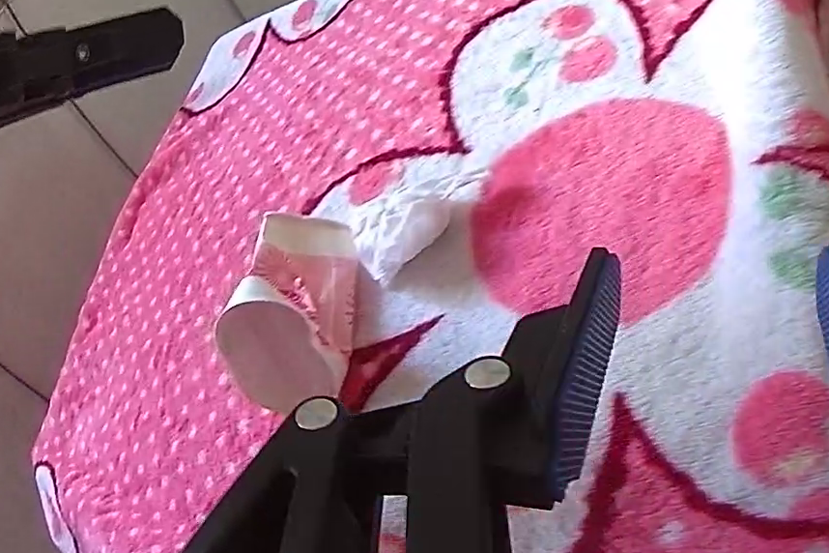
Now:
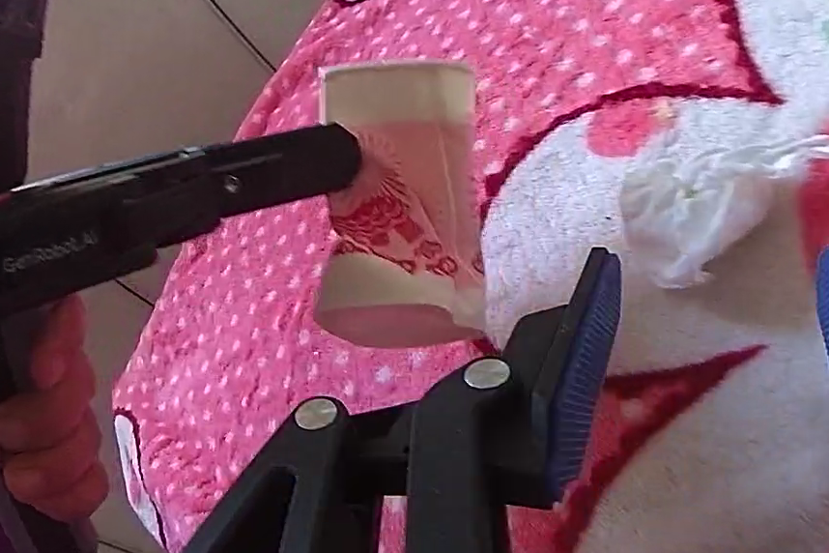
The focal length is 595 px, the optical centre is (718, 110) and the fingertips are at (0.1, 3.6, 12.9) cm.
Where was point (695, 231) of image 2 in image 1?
[389, 237]
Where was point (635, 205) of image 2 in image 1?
[361, 229]
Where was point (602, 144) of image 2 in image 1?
[357, 197]
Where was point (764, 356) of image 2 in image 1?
[443, 322]
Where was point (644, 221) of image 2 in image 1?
[365, 238]
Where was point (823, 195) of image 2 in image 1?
[486, 211]
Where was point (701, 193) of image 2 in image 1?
[396, 213]
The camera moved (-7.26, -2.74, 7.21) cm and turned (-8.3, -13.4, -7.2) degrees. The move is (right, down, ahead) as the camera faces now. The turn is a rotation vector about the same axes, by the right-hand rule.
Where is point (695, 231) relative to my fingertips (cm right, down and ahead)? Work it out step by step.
In image 1: (389, 237)
Lens distortion: too large to triangulate
Depth ≈ 15.4 cm
Right of the camera = (x − centre x) × depth ÷ focal length = (695 − 718) × 15.4 ÷ 595 = -0.6 cm
Down from the camera = (y − centre y) × depth ÷ focal length = (231 − 110) × 15.4 ÷ 595 = 3.1 cm
From the fingertips = (right, down, depth) − fingertips = (-0.6, 3.1, 15.4) − (0.1, 3.6, 12.9) = (-0.7, -0.5, 2.5) cm
Between the fingers? no
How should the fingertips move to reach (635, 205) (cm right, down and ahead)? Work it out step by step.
In image 1: (361, 229)
Lens distortion: too large to triangulate
Depth ≈ 16.5 cm
Right of the camera = (x − centre x) × depth ÷ focal length = (635 − 718) × 16.5 ÷ 595 = -2.3 cm
Down from the camera = (y − centre y) × depth ÷ focal length = (205 − 110) × 16.5 ÷ 595 = 2.6 cm
From the fingertips = (right, down, depth) − fingertips = (-2.3, 2.6, 16.5) − (0.1, 3.6, 12.9) = (-2.4, -1.0, 3.6) cm
Between the fingers? no
